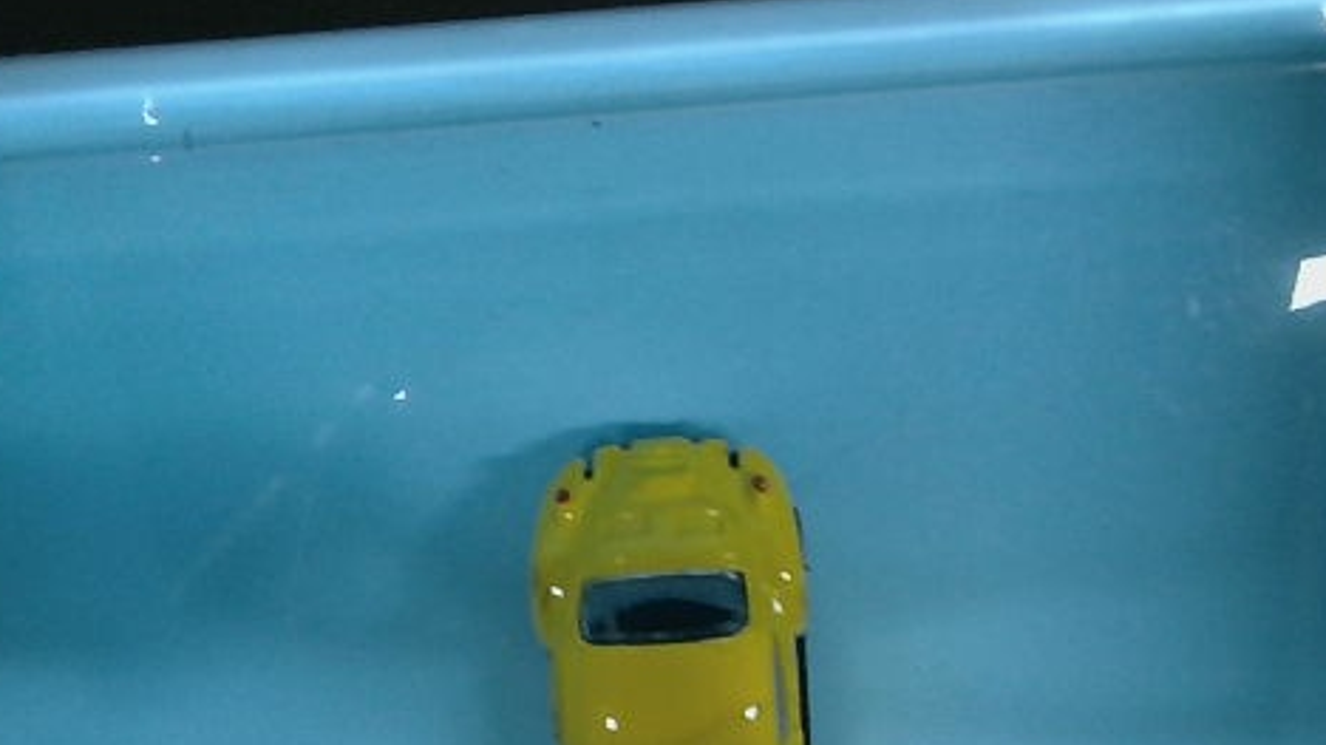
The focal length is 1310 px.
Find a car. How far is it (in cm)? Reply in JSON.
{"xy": [667, 553], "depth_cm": 22.5}
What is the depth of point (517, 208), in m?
0.236
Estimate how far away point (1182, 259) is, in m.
0.236
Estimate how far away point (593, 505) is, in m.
0.235
